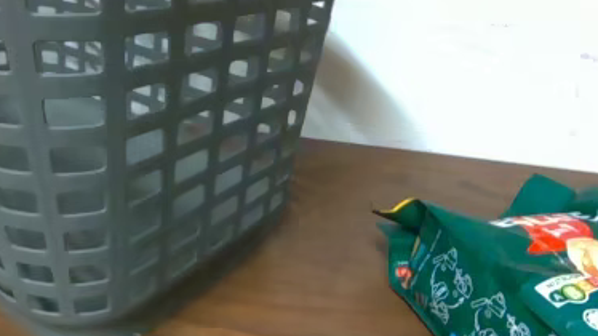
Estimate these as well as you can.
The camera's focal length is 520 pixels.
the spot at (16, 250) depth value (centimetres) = 24.2
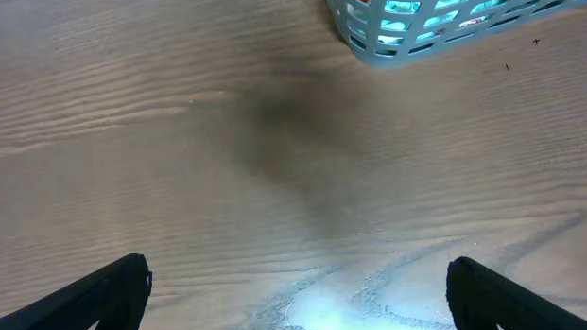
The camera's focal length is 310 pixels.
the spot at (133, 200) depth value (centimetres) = 31.5
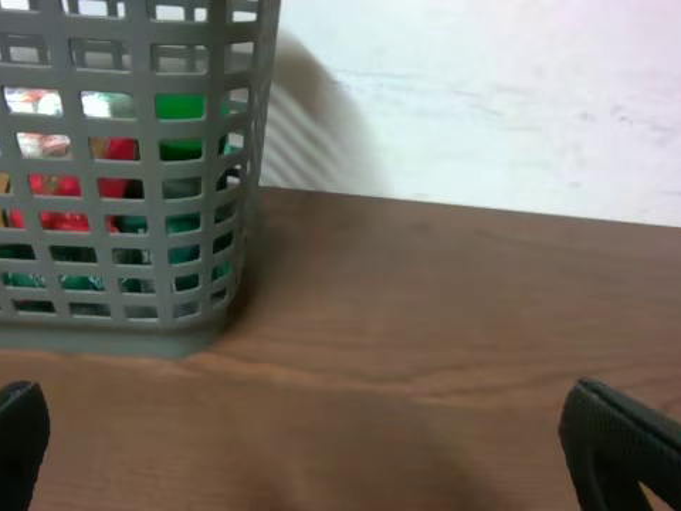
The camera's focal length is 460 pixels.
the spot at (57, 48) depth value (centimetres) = 19.4
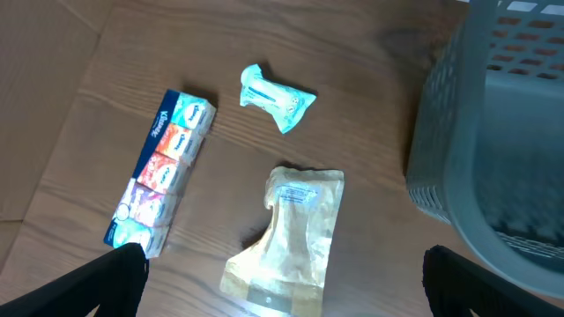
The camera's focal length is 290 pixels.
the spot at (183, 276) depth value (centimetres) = 47.7
